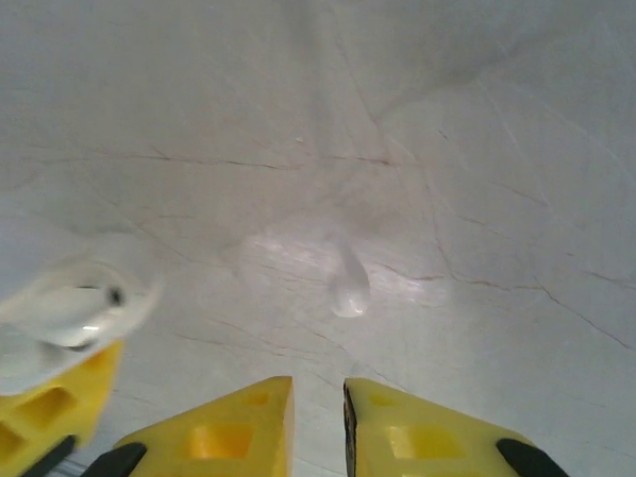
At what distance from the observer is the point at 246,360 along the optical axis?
22.4 cm

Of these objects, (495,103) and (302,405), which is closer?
(495,103)

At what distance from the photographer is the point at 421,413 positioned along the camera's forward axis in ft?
0.234

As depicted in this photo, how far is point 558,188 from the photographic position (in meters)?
0.154

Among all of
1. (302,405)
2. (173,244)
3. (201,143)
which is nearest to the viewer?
(201,143)

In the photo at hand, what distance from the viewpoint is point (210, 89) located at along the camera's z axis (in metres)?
0.167

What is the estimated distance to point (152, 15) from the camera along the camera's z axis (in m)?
0.160

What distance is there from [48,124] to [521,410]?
0.852 feet

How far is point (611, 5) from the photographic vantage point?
129 millimetres

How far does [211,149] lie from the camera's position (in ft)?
0.583

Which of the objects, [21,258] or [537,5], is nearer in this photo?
[537,5]

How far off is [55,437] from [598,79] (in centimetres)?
19.4

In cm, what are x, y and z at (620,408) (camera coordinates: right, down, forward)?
(13.5, 7.6, 18.7)

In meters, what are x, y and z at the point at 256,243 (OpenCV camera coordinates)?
(-0.028, 0.002, 0.192)

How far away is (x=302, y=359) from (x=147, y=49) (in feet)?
0.521

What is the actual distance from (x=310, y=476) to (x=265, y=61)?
0.233 meters

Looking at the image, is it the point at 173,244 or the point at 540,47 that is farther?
the point at 173,244

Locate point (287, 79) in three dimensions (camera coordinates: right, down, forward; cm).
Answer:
(-1.1, -6.1, 15.9)

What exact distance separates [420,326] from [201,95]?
0.454 ft

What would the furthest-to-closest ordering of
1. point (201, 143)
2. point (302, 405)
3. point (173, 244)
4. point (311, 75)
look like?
point (302, 405), point (173, 244), point (201, 143), point (311, 75)

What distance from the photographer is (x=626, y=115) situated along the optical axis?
0.140 meters

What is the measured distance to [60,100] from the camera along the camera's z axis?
0.602 ft

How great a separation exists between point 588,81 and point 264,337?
174mm
